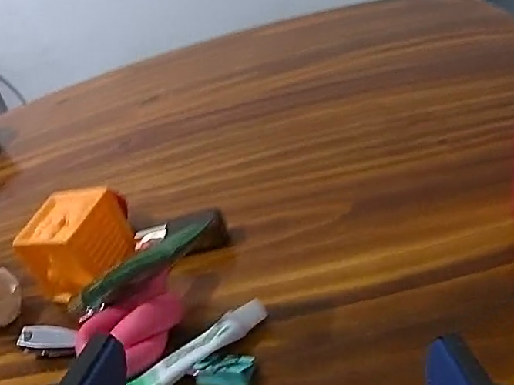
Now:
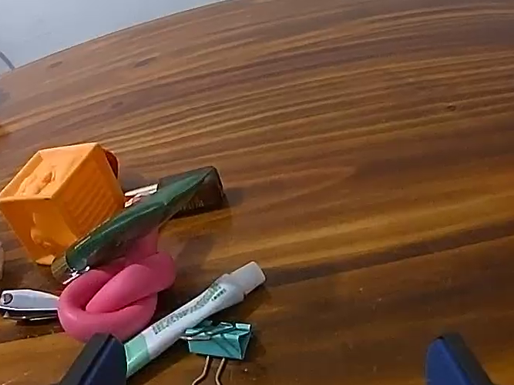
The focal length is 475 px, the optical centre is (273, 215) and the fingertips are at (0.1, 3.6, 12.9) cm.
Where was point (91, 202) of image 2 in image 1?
[103, 245]
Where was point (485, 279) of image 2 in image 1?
[472, 310]
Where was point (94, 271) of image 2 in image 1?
[108, 309]
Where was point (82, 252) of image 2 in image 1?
[96, 292]
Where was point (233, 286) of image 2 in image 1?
[237, 322]
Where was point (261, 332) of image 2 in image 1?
[263, 364]
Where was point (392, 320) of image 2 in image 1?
[384, 351]
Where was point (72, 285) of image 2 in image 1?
[87, 322]
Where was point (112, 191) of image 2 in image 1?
[123, 233]
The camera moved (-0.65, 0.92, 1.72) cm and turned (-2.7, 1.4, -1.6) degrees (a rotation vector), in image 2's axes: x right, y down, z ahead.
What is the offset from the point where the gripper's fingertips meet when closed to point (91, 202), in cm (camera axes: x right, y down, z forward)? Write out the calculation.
Same point in image 1: (103, 245)
Lens distortion: too large to triangulate
Depth by eye ≈ 25.8 cm
Right of the camera ≈ -10.5 cm
Down from the camera ≈ -0.7 cm
Offset = (right, down, depth) - fingertips = (-10.5, -0.7, 25.8) - (0.1, 3.6, 12.9) = (-10.6, -4.3, 12.9) cm
Between the fingers? no
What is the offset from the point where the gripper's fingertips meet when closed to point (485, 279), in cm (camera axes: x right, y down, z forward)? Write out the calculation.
Same point in image 1: (472, 310)
Lens distortion: large, but it mostly cancels out here
Corrected for the turn = (472, 310) rotated by (2.7, -1.4, 1.6) degrees = (455, 291)
Disparity in x = 455 - 485 = -30 px
Pixels from centre = 455 - 273 = 182 px
Depth = (focal length · move right - pixels from centre · move ahead) / disparity = (475 · (-0.65) - 182 · 1.72) / (-30) = (-308.75 - 313.04) / (-30) = -621.79 / (-30) = 20.7 cm
Right of the camera ≈ 10.0 cm
Down from the camera ≈ 3.1 cm
Offset = (right, down, depth) - fingertips = (10.0, 3.1, 20.7) - (0.1, 3.6, 12.9) = (9.9, -0.5, 7.8) cm
Between the fingers? no
